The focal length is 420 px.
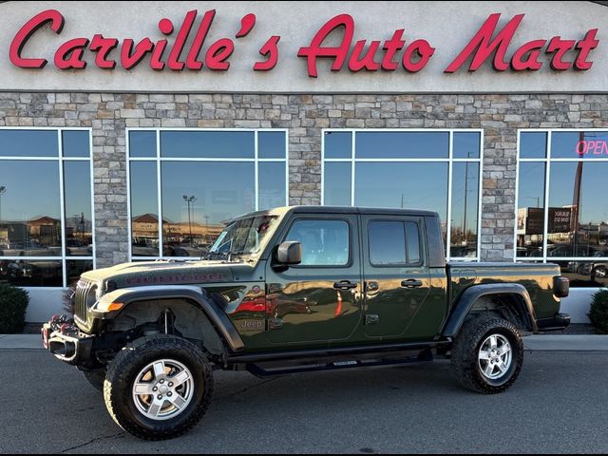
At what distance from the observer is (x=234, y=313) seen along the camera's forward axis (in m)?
3.72

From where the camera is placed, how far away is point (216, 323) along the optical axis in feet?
11.8

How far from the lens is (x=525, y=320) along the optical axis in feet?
15.6

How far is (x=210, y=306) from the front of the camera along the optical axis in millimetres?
3574

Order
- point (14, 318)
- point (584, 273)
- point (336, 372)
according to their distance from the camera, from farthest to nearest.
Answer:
point (584, 273) → point (14, 318) → point (336, 372)

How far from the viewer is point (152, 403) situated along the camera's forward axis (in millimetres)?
3410

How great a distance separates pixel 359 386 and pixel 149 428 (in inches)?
91.7

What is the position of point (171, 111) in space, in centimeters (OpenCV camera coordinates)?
(-272, -239, 855)

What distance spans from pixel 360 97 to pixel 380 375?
5688mm

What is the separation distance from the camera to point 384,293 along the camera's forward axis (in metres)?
4.18

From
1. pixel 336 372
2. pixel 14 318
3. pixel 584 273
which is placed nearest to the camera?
pixel 336 372

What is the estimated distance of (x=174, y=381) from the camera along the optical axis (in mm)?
3471

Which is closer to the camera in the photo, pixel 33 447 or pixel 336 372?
pixel 33 447

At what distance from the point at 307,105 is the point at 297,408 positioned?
6.21 metres

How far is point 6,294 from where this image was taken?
24.5ft

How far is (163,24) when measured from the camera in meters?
8.20

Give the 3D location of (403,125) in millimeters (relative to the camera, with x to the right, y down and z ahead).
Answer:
(2060, -2119, 8648)

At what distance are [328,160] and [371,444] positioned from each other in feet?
20.5

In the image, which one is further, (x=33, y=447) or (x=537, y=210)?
(x=537, y=210)

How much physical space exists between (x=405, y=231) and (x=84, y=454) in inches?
136

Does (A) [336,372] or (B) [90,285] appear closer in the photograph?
(B) [90,285]

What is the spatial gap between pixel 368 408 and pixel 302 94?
6403 mm

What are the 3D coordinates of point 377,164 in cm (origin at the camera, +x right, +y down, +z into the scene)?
(156, -134, 884)
